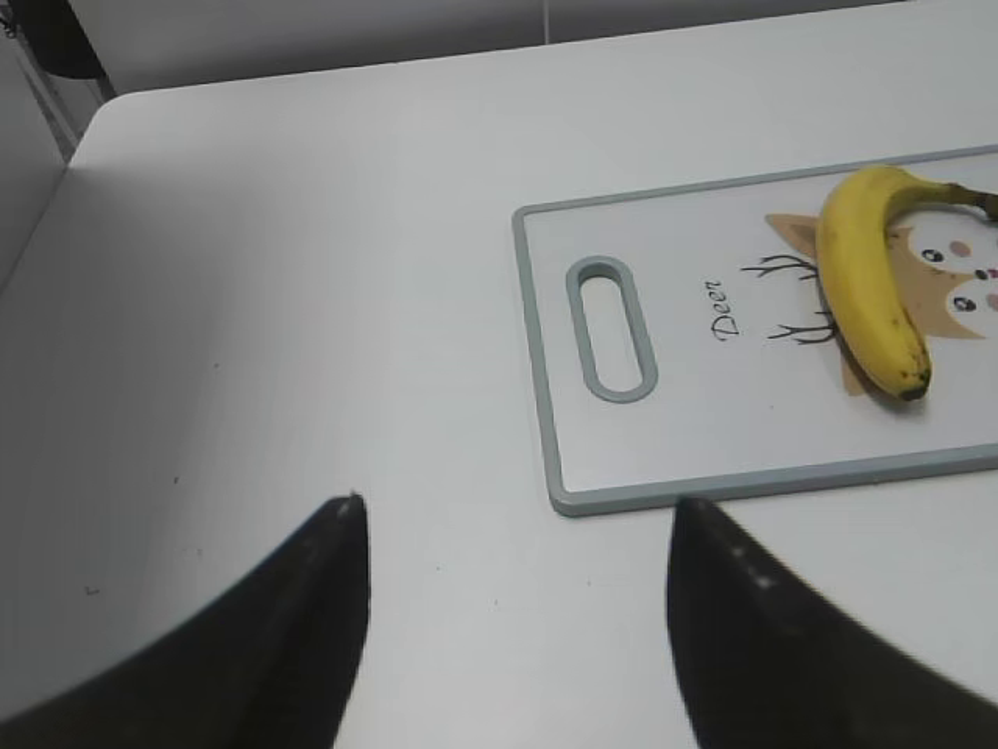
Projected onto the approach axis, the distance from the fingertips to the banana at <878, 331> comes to 262 mm.
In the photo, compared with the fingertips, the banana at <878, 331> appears higher.
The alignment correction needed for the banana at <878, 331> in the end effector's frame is 182 mm to the right and 54 mm down.
